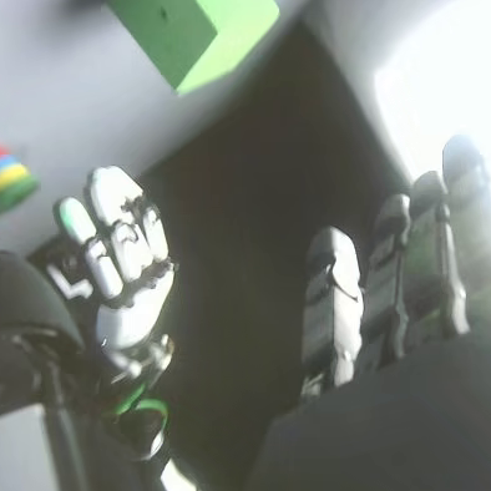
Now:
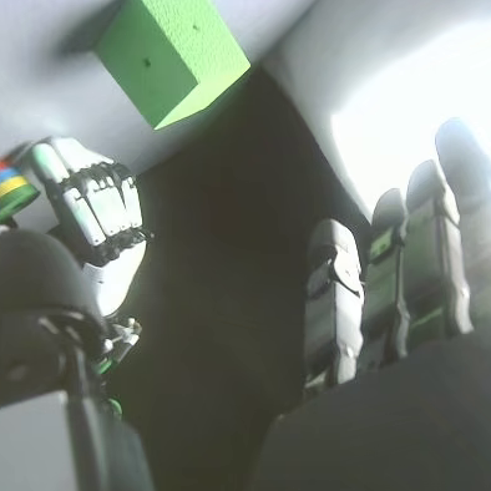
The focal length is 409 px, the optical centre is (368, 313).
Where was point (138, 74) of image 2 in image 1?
[154, 27]
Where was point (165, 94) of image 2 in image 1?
[183, 48]
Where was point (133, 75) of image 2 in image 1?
[149, 29]
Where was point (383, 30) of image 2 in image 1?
out of view
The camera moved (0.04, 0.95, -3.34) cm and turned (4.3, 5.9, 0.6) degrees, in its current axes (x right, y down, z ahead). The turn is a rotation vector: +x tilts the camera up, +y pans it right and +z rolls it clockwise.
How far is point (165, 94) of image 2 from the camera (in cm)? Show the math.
Match in image 1: (183, 48)
Lens distortion: small
Without the rotation = (183, 48) rotated by (-4.3, -5.9, -0.6) degrees = (137, 79)
Parallax in x = 137 - 165 = -28 px
Pixels from centre = 137 - 368 = -231 px
Depth = (focal length × move right - pixels from centre × move ahead) / parallax = (409 × 0.04 - (-231) × (-3.34)) / (-28) = (16.36 - 771.54) / (-28) = -755.18 / (-28) = 27.0 cm
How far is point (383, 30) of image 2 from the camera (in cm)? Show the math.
Match in image 1: out of view, so can't triangulate
Estimated depth ≈ 46.2 cm
